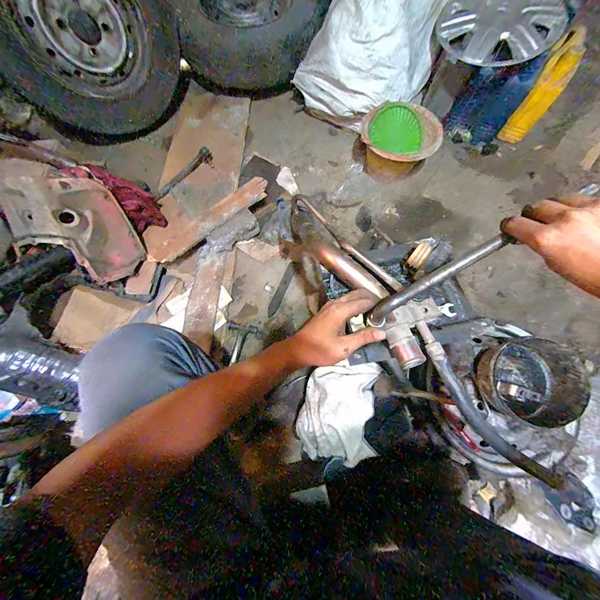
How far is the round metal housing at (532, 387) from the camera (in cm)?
61.5
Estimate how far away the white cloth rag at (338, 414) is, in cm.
66.1
